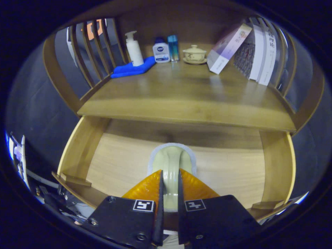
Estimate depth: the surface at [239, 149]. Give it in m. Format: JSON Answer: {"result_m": 0.24}
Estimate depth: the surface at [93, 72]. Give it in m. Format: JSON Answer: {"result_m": 0.26}
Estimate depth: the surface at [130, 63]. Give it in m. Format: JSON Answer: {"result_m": 0.37}
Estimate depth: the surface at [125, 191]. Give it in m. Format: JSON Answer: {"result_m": 0.20}
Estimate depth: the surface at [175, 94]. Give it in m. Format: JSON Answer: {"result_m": 0.22}
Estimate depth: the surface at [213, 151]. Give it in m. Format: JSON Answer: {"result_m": 0.25}
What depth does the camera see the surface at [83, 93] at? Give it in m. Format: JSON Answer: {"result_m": 0.25}
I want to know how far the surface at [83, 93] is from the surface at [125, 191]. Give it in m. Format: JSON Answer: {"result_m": 0.33}
